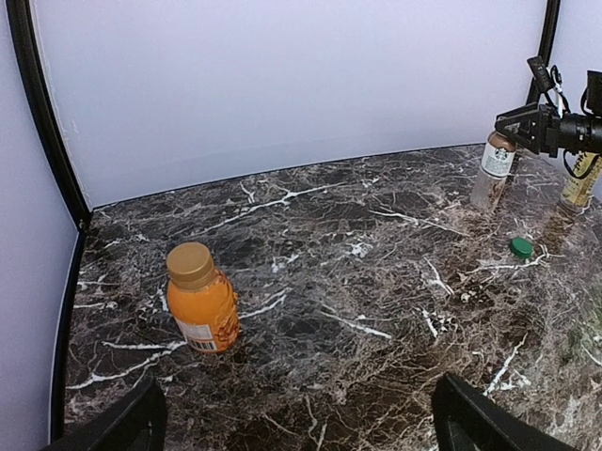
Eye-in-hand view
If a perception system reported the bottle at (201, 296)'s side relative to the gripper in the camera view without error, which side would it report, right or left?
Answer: left
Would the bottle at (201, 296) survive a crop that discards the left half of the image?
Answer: no
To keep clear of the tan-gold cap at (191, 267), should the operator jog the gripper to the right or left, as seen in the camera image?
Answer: right
